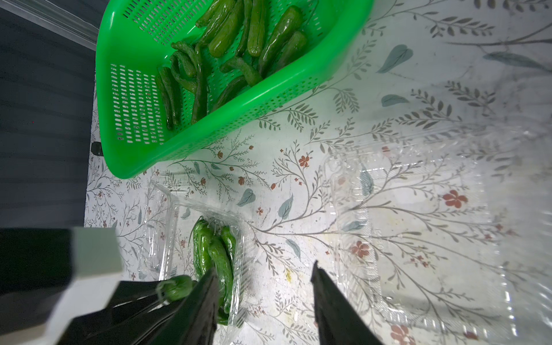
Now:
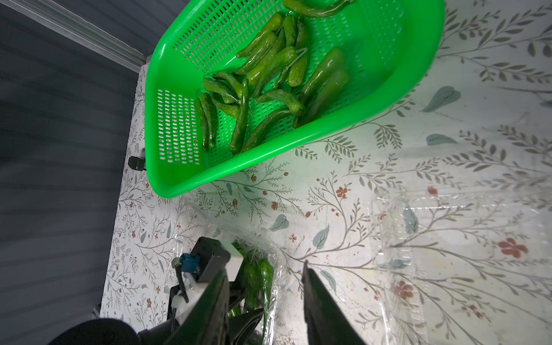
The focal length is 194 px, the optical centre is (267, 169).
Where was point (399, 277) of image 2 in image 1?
[356, 238]
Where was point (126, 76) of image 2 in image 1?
[84, 56]
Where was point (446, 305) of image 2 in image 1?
[397, 259]
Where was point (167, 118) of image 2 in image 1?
[124, 95]
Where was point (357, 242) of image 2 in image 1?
[319, 209]
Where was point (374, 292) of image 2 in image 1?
[335, 254]
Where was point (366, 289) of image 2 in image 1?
[327, 252]
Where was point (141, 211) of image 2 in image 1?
[110, 199]
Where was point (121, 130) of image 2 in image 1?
[83, 116]
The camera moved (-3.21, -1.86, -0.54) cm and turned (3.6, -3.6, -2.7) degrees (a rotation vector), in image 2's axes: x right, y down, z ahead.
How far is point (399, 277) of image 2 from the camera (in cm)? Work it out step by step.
In image 1: (356, 238)
Lens distortion: small, but non-square pixels can throw off triangulation
Depth ≈ 19.8 cm
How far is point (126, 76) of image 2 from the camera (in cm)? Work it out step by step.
In image 1: (84, 56)
Lens distortion: small, but non-square pixels can throw off triangulation
Depth ≈ 60.6 cm
